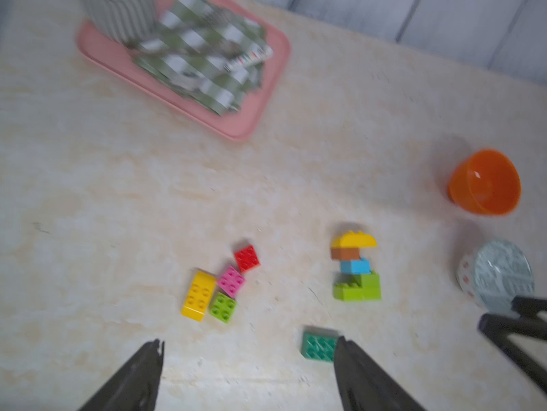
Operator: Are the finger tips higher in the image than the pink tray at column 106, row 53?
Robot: No.
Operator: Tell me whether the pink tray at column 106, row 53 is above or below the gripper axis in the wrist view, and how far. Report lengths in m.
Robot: 0.141 meters up.
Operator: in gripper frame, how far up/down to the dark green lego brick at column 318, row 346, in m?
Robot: 0.225 meters down.
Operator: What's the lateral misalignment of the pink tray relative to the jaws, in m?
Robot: 0.215 meters left.
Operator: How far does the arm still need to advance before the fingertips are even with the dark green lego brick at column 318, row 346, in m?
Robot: 0.163 meters.
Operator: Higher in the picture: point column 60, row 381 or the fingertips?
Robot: The fingertips.
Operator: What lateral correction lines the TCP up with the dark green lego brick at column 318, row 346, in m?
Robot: 0.111 meters right.
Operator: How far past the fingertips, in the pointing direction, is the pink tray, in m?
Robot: 0.368 meters.
